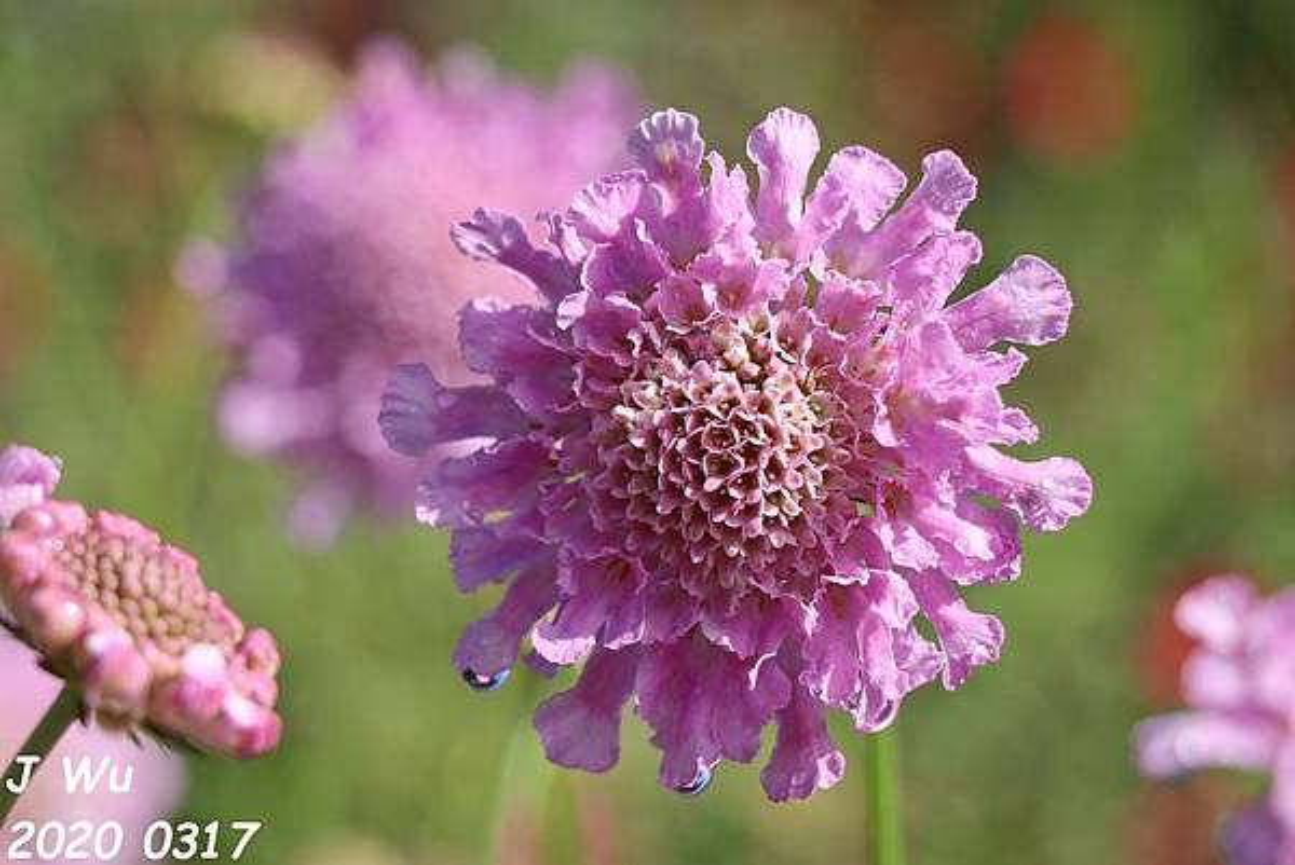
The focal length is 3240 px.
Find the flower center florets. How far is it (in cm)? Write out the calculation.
Position in the image: (726, 443)
Edge pixels: (719, 320), (730, 572)
Size in the image = √((730 - 719)² + (572 - 320)²) = 252 px
Physical size ≈ 1.8 cm
Depth = focal length × physical size / size in the image = 3240 × 1.8 / 252 = 23.1 cm
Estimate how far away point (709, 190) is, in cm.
22.9
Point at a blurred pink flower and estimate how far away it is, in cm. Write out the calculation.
Position in the image: (385, 255)
Edge pixels: (251, 454), (501, 78)
Size in the image = √((501 - 251)² + (454 - 78)²) = 452 px
Physical size ≈ 5.3 cm
Depth = focal length × physical size / size in the image = 3240 × 5.3 / 452 = 38.0 cm
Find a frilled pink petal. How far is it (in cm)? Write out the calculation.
Position in the image: (704, 706)
Edge pixels: (652, 728), (784, 674)
Size in the image = √((784 - 652)² + (728 - 674)²) = 143 px
Physical size ≈ 1.0 cm
Depth = focal length × physical size / size in the image = 3240 × 1.0 / 143 = 22.7 cm
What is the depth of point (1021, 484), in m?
0.23
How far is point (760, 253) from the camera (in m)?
0.23
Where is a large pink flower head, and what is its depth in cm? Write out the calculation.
Position in the image: (737, 451)
Edge pixels: (549, 756), (937, 154)
Size in the image = √((937 - 549)² + (756 - 154)²) = 716 px
Physical size ≈ 5.1 cm
Depth = focal length × physical size / size in the image = 3240 × 5.1 / 716 = 23.1 cm
